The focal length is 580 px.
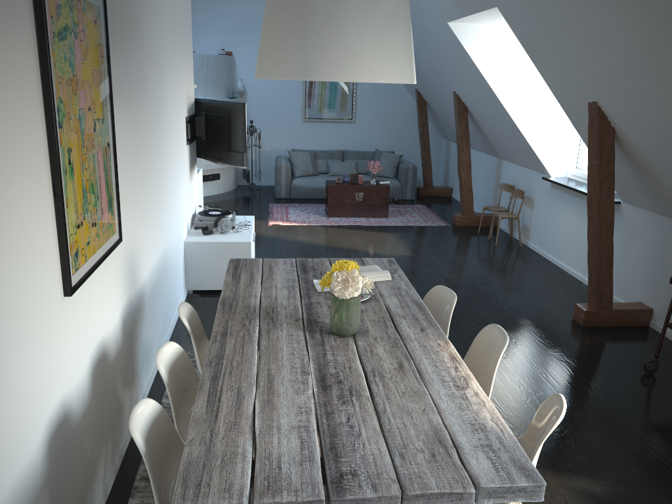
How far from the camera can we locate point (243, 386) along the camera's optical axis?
2300 mm

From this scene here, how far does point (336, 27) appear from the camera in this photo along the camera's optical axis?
7.12ft

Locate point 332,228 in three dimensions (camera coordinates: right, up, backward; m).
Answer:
(-0.05, 0.32, -8.01)

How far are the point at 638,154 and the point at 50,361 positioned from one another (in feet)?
14.0

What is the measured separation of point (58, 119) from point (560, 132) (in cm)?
588

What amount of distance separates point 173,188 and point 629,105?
137 inches

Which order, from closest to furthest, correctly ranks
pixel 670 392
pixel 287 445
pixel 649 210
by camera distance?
pixel 287 445, pixel 670 392, pixel 649 210

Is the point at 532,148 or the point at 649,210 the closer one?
the point at 649,210

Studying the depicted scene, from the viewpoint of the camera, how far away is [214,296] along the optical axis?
5.39 m

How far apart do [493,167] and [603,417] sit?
5.53 meters

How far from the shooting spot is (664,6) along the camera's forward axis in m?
3.04

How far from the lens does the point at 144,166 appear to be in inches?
143

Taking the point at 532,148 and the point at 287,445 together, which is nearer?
the point at 287,445

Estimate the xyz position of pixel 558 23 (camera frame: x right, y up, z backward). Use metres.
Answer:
(1.58, 1.63, -4.14)

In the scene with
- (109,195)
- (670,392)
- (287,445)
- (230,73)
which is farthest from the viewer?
(230,73)

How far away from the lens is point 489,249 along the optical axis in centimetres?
726

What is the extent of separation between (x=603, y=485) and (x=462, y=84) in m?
5.49

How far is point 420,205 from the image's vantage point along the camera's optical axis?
962 centimetres

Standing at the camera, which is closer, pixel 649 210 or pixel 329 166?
pixel 649 210

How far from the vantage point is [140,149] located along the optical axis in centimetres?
353

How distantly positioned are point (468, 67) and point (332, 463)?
574 cm

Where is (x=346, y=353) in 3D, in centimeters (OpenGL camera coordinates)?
(5, -45, -261)

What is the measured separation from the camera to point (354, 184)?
8.67 metres
